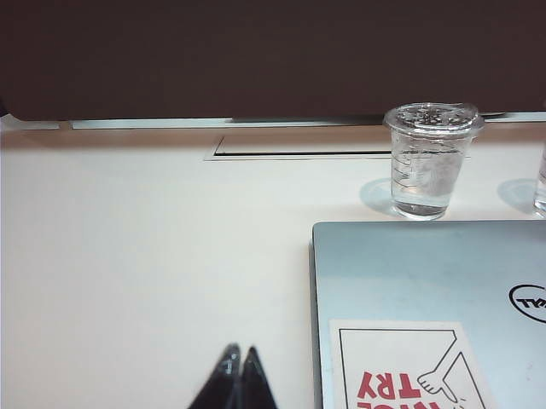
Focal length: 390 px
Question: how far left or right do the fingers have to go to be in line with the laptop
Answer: Right by 11.8cm

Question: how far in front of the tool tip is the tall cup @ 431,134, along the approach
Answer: 28.9cm

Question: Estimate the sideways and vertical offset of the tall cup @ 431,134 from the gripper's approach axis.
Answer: Right by 14.8cm, then down by 3.9cm

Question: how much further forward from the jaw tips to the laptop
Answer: 15.1cm

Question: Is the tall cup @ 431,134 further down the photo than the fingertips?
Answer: No

